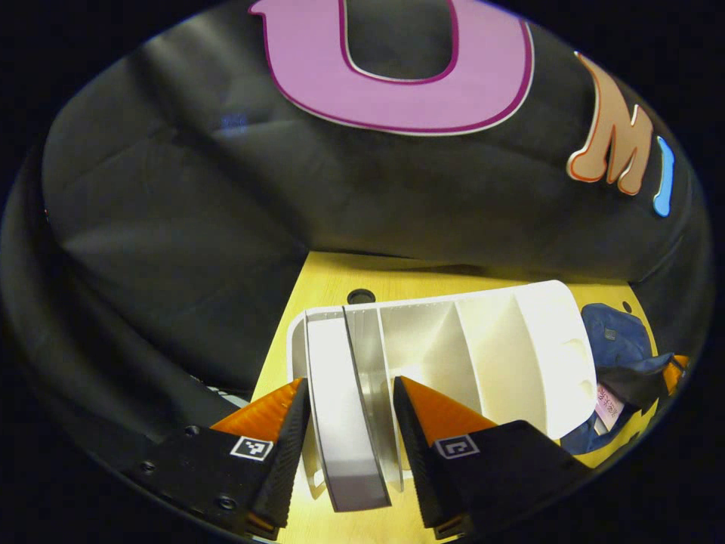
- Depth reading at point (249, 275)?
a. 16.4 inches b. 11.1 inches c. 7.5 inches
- a. 16.4 inches
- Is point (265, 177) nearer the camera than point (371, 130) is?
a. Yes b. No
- b. No
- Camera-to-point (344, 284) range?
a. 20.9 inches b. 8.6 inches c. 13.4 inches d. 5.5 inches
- a. 20.9 inches
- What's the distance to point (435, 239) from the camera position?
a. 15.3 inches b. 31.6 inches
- a. 15.3 inches
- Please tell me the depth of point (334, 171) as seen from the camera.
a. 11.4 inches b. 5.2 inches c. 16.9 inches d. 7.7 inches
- a. 11.4 inches
